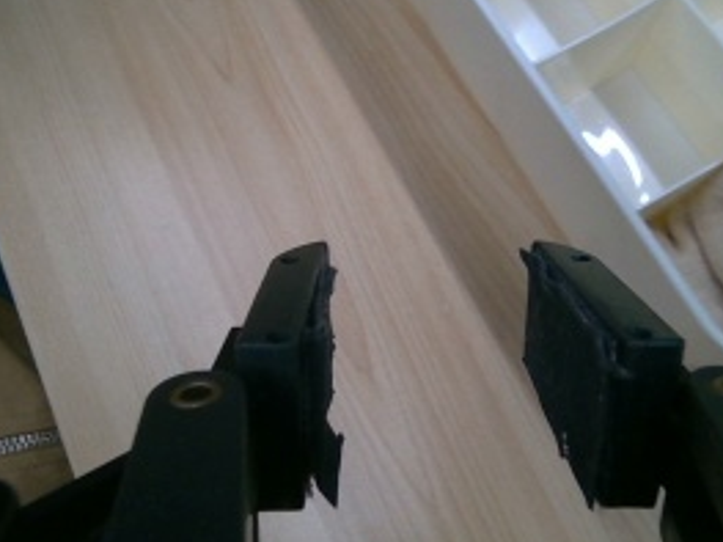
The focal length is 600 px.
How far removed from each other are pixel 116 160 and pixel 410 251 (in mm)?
137

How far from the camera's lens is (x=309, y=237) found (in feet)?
0.797

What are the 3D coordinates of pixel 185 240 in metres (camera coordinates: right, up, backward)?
(-0.073, 0.013, -0.252)

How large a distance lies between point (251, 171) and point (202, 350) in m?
0.076

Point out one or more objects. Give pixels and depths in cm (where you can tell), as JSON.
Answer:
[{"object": "table", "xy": [141, 125], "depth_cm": 26.6}, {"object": "tray", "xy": [509, 94]}]

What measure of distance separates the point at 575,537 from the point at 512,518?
0.87 inches

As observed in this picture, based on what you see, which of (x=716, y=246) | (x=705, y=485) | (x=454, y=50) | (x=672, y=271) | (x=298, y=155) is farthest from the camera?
(x=298, y=155)

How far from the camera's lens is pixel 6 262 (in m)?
0.263

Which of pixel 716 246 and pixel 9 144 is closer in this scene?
pixel 716 246

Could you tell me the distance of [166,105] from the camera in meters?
0.266

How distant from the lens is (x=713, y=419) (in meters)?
0.061

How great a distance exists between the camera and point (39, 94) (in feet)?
0.912

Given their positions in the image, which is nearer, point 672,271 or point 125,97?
point 672,271

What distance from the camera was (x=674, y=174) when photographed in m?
0.221

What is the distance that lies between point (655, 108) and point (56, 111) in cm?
26.0

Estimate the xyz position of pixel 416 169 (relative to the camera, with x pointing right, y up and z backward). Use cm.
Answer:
(2.3, 4.1, -24.1)

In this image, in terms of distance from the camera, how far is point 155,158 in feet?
0.858

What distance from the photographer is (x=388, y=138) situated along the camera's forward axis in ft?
0.806
